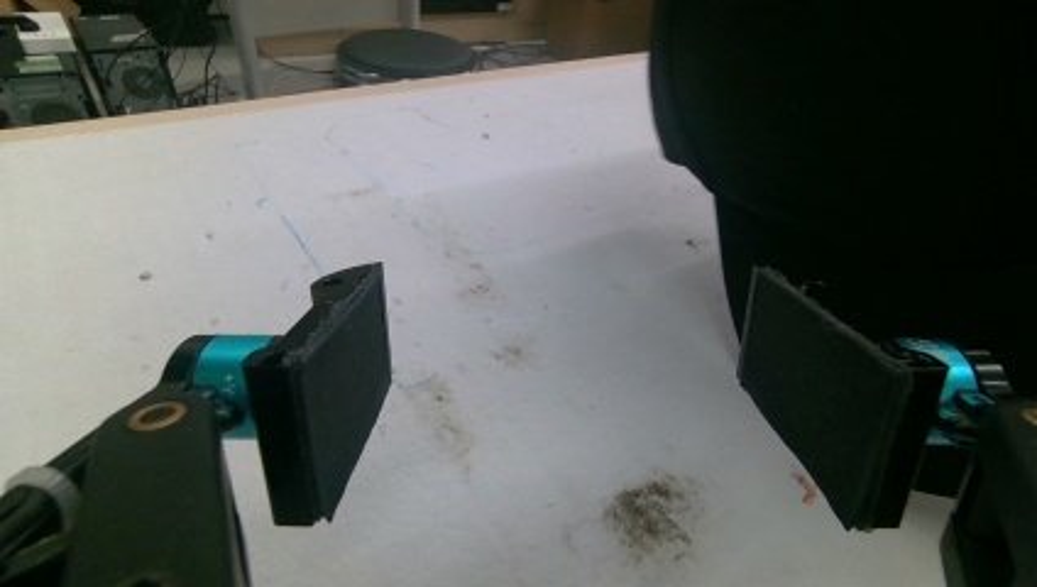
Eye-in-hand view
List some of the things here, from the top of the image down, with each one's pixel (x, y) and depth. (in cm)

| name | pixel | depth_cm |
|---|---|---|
| black round stool | [370, 57] | 112.5 |
| computer tower | [130, 72] | 128.7 |
| computer tower | [33, 89] | 106.6 |
| large black object | [145, 497] | 6.0 |

